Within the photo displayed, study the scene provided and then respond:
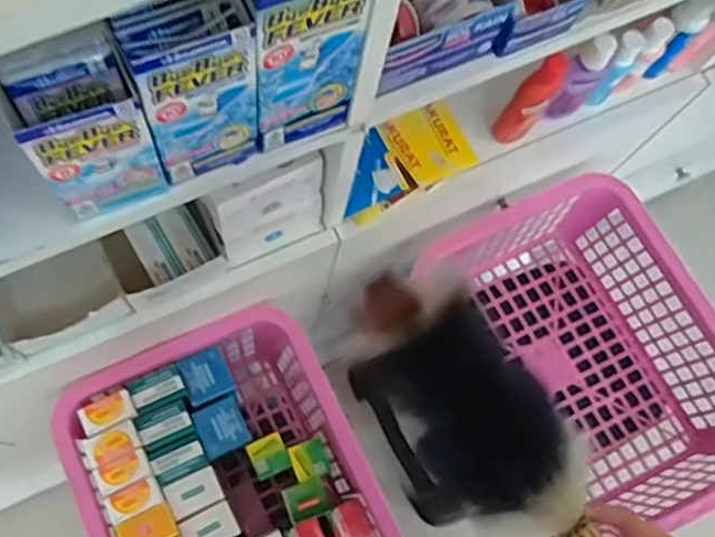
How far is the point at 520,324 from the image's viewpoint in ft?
3.166

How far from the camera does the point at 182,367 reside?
30.24 inches

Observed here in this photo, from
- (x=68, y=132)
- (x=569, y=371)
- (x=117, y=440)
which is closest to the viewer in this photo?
(x=68, y=132)

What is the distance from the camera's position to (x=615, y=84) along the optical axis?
0.786 m

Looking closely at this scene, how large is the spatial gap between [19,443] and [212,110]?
1.049 meters

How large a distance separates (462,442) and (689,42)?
0.570m

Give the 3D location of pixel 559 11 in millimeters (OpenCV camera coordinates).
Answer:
(152, -197, 542)

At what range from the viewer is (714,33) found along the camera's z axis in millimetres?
794

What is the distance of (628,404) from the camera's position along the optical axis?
94.2 centimetres

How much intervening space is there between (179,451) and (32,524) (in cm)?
74.7

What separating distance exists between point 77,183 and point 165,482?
421 millimetres

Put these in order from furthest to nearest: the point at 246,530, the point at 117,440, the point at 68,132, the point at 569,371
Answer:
the point at 569,371
the point at 246,530
the point at 117,440
the point at 68,132

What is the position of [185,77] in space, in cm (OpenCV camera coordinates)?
(-10.2, -11.2, 38.4)

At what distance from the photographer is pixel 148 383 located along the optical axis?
744 mm

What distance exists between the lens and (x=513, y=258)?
984mm

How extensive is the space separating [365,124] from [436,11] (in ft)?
0.314

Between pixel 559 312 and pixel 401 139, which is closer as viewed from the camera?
pixel 401 139

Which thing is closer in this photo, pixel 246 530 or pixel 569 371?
pixel 246 530

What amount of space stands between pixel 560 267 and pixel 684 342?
188mm

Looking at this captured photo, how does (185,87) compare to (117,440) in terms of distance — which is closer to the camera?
(185,87)

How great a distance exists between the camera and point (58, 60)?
0.395 m

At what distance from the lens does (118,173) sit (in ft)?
1.413

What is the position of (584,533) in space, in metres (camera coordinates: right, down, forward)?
(0.151, 0.179, 0.456)
